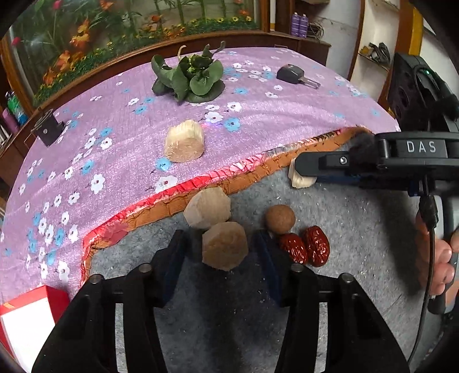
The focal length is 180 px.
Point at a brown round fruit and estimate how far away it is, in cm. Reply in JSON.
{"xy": [279, 217], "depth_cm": 11.4}
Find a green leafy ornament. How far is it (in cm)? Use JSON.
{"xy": [195, 82], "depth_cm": 23.4}
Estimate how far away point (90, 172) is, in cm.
18.0
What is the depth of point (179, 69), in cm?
20.9
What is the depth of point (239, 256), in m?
0.103
